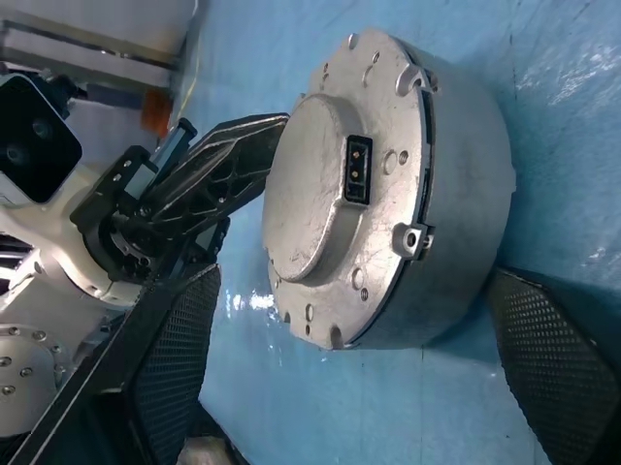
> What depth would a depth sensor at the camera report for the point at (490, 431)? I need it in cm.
9.7
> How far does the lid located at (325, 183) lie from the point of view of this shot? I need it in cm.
9.7
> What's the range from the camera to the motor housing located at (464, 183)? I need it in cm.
8.1
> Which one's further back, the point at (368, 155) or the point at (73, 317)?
point at (73, 317)
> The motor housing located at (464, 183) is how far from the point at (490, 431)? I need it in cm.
6.5
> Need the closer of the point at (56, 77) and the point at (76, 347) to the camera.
point at (56, 77)
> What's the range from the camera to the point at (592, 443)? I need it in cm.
6.0
